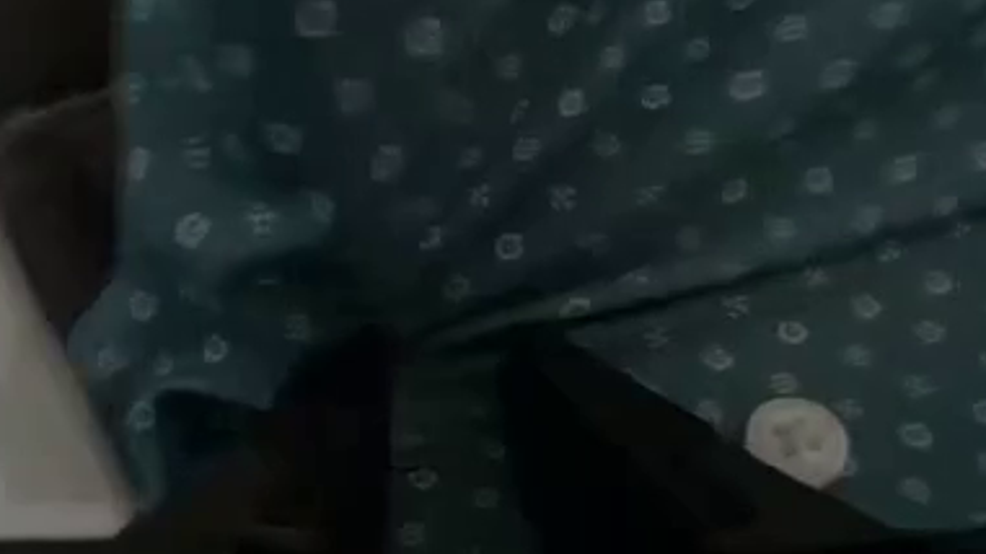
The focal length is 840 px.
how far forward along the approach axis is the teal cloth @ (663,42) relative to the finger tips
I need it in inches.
0.8 inches
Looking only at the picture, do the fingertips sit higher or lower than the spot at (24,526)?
Higher
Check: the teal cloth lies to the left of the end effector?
No
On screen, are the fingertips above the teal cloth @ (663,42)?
No
